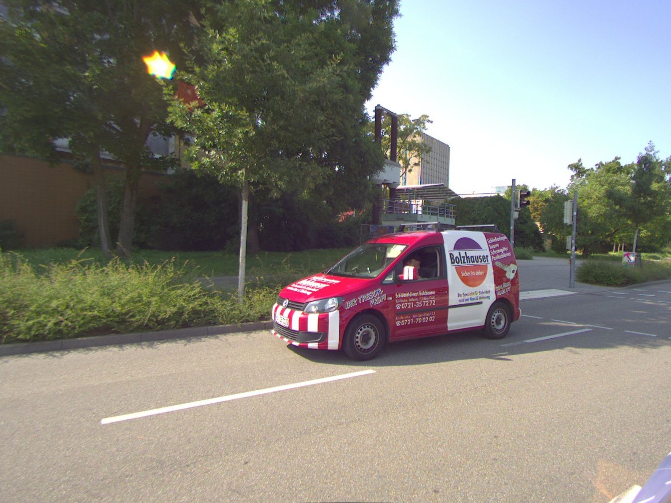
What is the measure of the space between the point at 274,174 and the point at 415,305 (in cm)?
353

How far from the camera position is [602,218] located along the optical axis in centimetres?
3443

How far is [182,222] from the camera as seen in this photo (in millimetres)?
24047

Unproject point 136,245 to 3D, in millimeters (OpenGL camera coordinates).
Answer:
(-10541, 290, -22477)

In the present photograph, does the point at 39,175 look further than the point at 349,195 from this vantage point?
Yes

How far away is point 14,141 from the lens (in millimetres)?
12229

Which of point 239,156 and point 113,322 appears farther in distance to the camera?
point 239,156

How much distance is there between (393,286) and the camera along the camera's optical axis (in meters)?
5.74

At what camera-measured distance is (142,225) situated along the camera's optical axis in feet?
75.0

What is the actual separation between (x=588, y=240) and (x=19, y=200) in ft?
131

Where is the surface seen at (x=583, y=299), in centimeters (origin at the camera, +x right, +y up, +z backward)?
(702, -131, -1160)

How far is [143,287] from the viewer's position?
23.9 ft

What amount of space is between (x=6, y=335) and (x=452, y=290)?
21.1 ft

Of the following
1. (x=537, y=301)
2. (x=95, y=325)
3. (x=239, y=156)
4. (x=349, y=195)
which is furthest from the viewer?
(x=349, y=195)

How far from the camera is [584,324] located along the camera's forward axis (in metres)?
7.97

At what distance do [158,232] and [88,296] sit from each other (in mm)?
18500

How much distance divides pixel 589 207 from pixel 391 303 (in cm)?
3707

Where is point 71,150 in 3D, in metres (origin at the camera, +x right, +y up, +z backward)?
(-7.88, 2.91, -12.67)

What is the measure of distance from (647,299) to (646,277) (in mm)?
7360

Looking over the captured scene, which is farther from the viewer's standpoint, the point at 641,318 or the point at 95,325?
the point at 641,318

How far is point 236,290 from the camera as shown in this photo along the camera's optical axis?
8.24 meters

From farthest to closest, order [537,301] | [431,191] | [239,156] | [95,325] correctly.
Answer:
[431,191]
[537,301]
[239,156]
[95,325]

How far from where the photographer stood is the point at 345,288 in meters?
5.56
